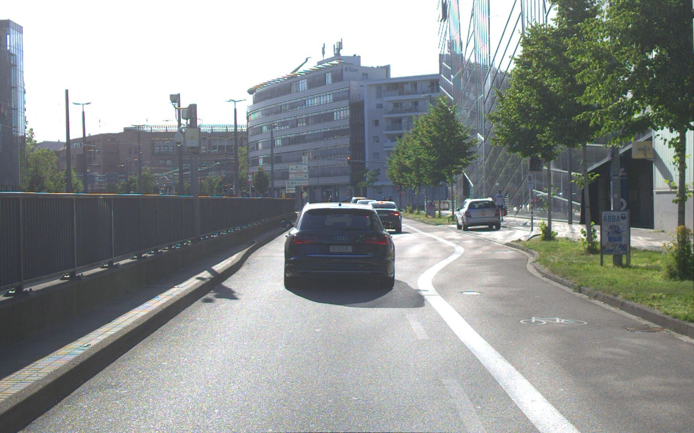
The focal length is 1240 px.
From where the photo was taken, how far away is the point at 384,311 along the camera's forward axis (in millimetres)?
16606

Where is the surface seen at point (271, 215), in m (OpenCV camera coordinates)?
(-2.93, 0.13, 49.64)

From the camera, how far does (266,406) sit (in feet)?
29.6

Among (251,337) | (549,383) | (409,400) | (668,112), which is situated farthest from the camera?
(668,112)

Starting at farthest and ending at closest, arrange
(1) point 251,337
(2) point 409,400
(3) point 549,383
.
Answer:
(1) point 251,337 > (3) point 549,383 > (2) point 409,400

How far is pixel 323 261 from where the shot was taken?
63.5ft

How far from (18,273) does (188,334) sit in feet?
8.03

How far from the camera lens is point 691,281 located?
20058 mm

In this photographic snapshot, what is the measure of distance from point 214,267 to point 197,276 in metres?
2.36

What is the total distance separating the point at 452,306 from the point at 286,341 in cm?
489

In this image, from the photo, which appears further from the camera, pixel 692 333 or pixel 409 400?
pixel 692 333

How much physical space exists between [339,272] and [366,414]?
1060 cm

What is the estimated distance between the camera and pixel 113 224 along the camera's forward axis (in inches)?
658

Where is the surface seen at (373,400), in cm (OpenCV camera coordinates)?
(22, 142, 942)

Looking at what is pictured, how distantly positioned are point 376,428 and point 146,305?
7.95 m

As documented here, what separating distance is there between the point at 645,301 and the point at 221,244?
43.8 feet

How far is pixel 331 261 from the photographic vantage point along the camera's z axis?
1932cm

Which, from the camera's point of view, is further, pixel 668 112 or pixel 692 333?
pixel 668 112

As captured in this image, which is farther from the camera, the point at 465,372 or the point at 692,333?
the point at 692,333

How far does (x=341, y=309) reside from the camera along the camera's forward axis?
17057mm

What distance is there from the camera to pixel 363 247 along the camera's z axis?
19.4 m

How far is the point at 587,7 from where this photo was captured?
29.4m

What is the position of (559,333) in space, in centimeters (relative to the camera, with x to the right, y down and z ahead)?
(245, 138, 1415)
